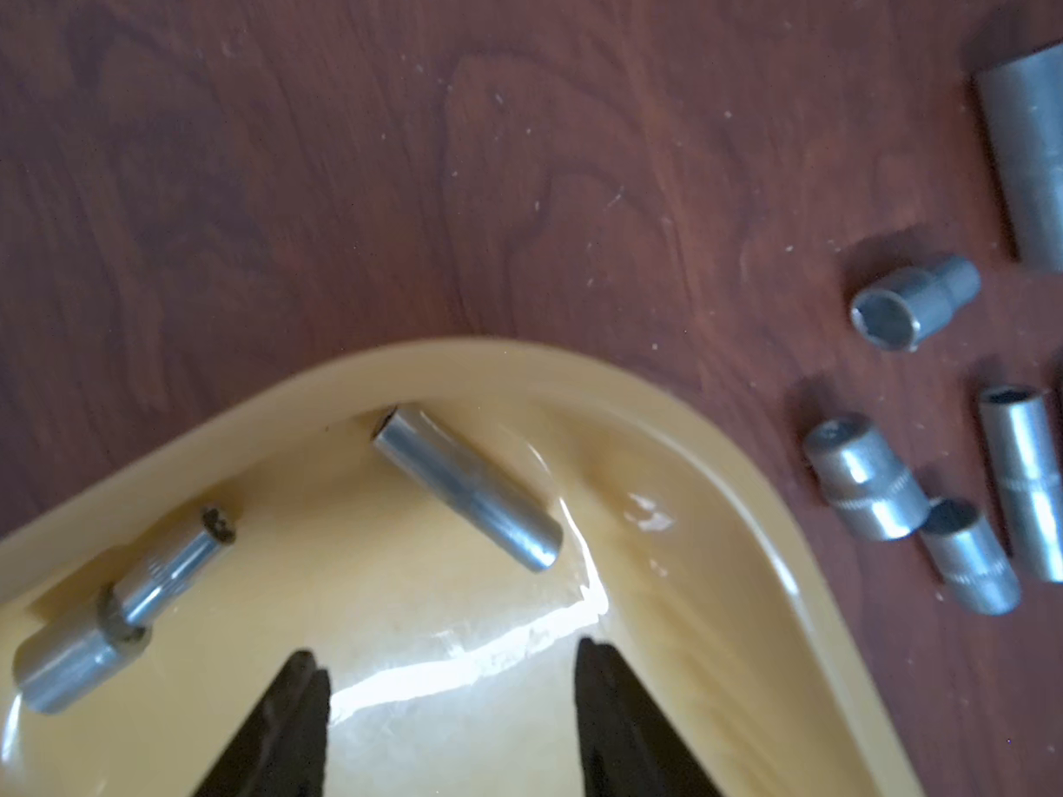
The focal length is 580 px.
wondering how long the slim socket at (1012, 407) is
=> About 5.2 centimeters, I think.
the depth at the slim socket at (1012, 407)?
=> Roughly 14.5 centimeters from the viewpoint.
